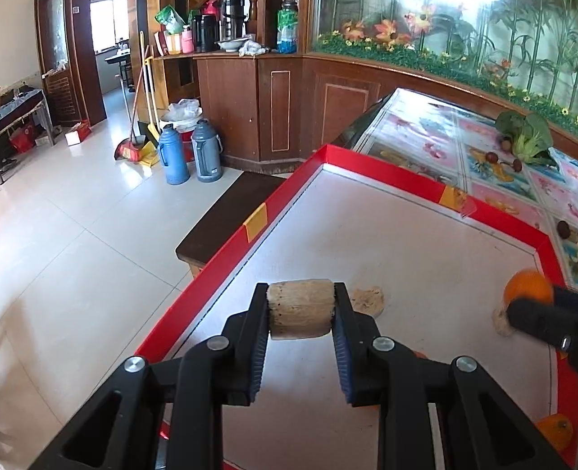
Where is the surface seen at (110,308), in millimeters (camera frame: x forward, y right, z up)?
(947, -741, -313)

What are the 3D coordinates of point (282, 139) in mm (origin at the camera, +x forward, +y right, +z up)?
(1536, -39, 550)

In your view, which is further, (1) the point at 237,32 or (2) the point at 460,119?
(1) the point at 237,32

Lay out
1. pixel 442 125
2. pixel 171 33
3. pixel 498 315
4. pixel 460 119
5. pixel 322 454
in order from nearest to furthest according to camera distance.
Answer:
pixel 322 454 → pixel 498 315 → pixel 442 125 → pixel 460 119 → pixel 171 33

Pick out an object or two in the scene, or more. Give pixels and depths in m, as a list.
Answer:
- red-rimmed white tray [383,180]: 0.253 m

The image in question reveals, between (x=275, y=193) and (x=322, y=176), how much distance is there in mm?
79

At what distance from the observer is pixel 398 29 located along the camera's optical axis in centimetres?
96.9

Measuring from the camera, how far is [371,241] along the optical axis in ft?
0.67

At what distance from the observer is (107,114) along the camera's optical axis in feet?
9.17

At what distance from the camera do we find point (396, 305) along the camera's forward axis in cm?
16.5

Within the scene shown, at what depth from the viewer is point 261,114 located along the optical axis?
140.3 cm

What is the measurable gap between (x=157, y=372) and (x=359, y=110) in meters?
1.43

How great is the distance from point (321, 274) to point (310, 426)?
0.318ft

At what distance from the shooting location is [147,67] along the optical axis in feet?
4.73

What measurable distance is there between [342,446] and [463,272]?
15.7cm

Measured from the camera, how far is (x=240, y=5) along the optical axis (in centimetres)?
122.8

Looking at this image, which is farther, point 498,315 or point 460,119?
point 460,119

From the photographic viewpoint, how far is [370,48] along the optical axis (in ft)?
3.58
